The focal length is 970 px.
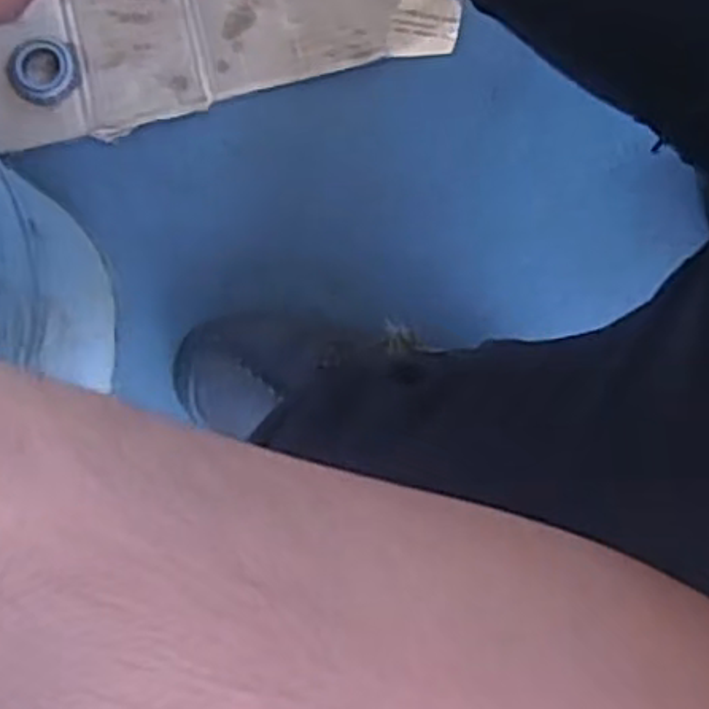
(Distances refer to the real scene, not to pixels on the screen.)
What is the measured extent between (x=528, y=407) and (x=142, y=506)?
0.167m

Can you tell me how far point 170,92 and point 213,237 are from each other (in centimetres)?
12.3

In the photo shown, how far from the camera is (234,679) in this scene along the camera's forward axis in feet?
0.540

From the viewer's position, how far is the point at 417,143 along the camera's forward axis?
757 mm

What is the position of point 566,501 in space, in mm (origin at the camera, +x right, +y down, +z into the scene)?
(60, 39, 287)

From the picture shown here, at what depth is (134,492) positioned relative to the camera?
170 mm

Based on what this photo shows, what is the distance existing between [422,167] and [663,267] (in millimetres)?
198

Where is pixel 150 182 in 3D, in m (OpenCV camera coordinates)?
(-0.162, -0.137, 0.755)

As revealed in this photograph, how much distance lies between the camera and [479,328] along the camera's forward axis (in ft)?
2.435

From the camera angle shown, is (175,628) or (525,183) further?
(525,183)

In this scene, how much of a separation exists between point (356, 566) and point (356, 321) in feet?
1.882

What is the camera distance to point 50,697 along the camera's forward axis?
15.7 cm

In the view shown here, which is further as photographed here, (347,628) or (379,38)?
(379,38)

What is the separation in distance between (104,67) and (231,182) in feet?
0.462

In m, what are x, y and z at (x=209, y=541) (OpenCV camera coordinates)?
(-0.024, 0.030, 0.171)

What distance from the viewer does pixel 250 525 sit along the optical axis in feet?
0.576

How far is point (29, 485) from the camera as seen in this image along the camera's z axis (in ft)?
0.530

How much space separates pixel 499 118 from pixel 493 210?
7.4 cm

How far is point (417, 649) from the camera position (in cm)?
17.7

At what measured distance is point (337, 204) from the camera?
2.493 feet

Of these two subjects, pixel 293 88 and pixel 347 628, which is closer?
pixel 347 628
